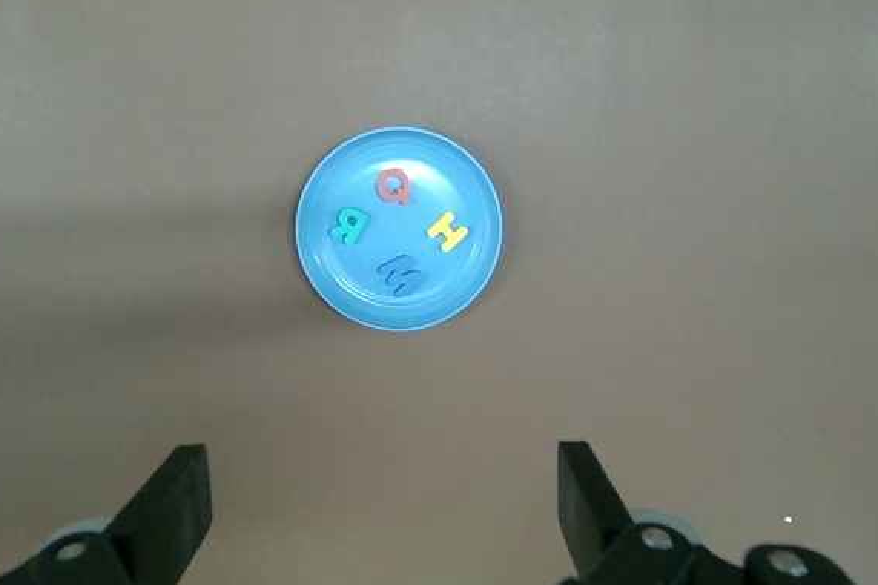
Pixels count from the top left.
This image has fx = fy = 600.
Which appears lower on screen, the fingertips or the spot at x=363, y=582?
the spot at x=363, y=582

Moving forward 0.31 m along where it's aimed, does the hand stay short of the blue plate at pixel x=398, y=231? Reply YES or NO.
YES

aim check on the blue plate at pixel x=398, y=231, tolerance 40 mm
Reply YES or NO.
YES

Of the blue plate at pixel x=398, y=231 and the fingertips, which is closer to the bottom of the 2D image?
the fingertips

